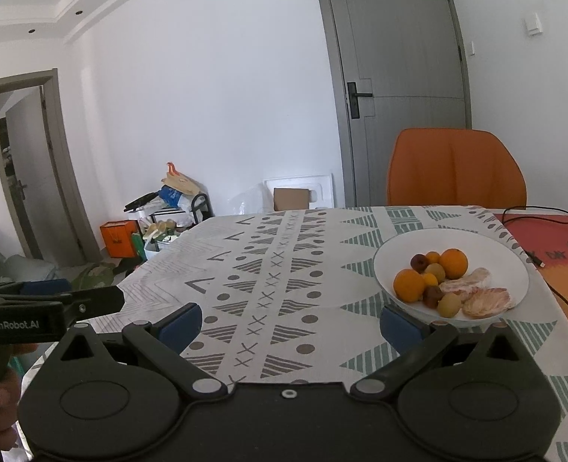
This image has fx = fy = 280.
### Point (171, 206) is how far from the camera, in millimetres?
1976 mm.

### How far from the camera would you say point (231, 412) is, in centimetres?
4.7 cm.

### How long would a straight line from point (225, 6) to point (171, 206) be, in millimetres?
1536 mm.

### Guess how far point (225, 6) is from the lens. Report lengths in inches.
56.7 in.

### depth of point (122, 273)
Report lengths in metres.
2.078 m.

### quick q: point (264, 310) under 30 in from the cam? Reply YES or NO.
YES.

